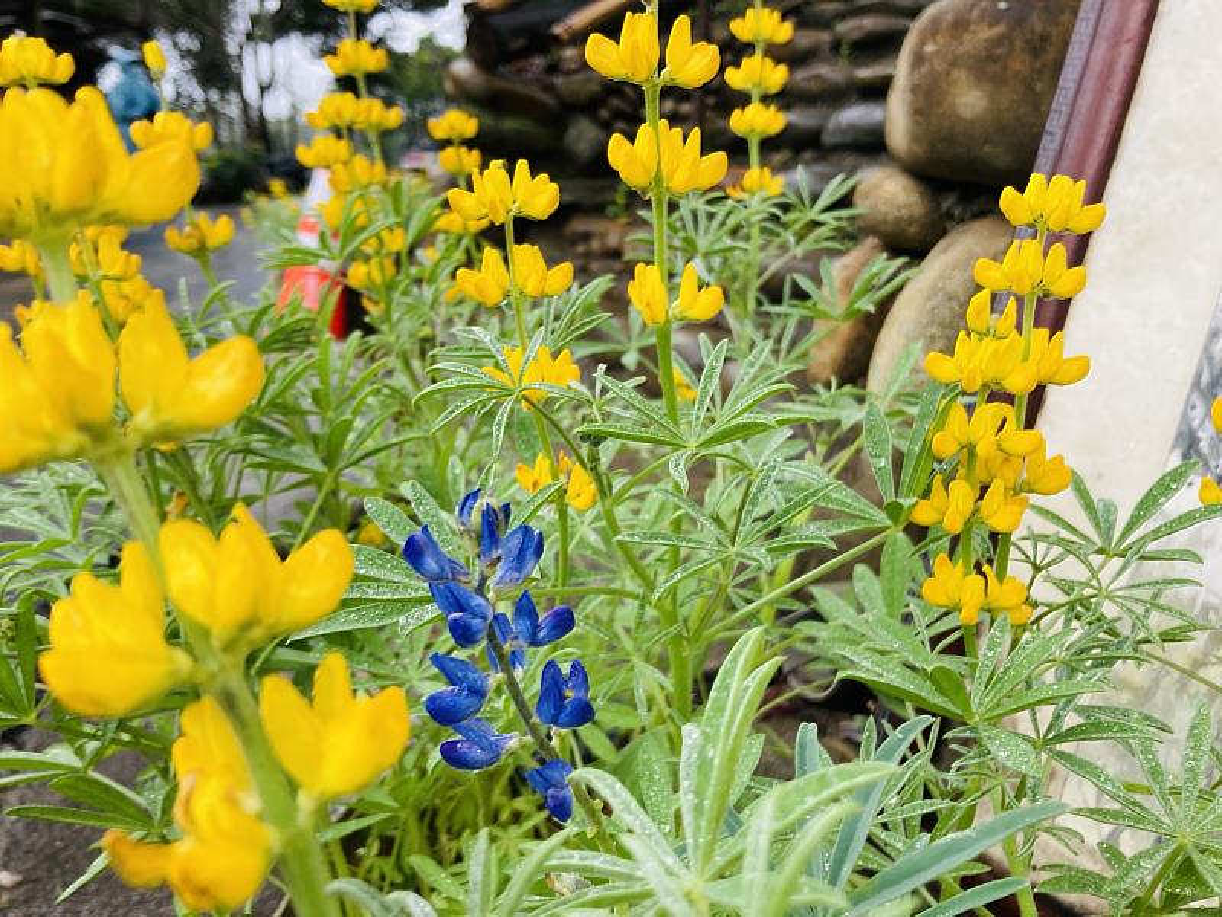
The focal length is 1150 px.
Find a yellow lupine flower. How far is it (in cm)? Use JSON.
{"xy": [252, 578], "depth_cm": 18.3}
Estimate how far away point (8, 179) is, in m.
0.186
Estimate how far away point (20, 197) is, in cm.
18.7
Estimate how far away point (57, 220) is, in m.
0.190
